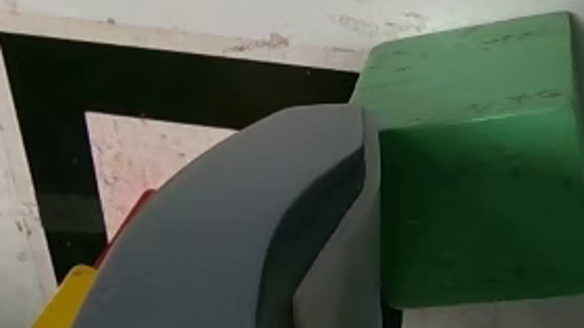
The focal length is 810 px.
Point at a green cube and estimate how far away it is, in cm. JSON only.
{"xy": [472, 106], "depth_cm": 13.3}
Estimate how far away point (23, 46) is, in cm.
18.2
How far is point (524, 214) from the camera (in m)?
0.136
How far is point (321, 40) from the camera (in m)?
0.169
